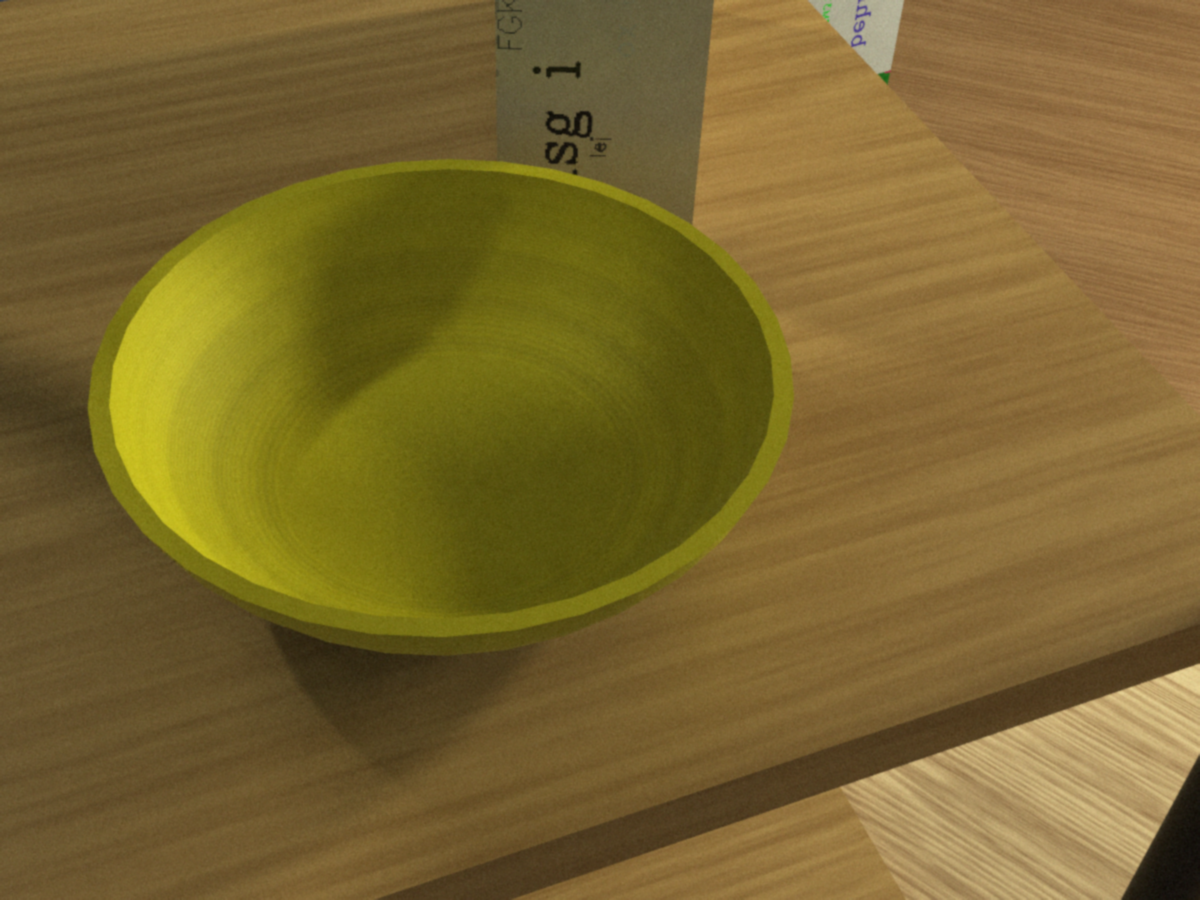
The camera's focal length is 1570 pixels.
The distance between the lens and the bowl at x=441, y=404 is 10.4 in.
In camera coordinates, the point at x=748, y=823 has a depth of 18.1 in.
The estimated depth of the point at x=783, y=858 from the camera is 17.8 in.
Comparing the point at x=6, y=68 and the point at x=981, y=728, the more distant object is the point at x=6, y=68.
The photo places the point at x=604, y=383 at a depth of 10.5 in.
